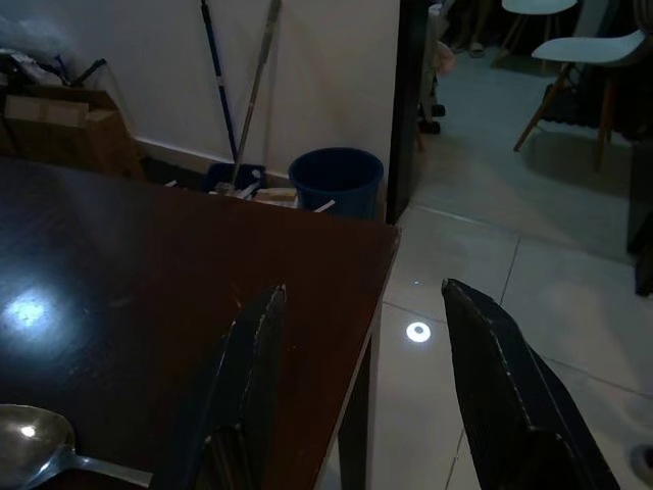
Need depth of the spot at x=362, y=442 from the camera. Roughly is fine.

approx. 49cm

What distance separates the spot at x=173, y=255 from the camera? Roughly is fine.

approx. 34cm

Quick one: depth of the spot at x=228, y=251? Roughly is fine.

approx. 34cm

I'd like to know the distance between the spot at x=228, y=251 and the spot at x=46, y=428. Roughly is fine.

approx. 17cm

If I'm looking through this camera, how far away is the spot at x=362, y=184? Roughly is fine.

approx. 129cm

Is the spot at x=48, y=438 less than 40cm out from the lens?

yes

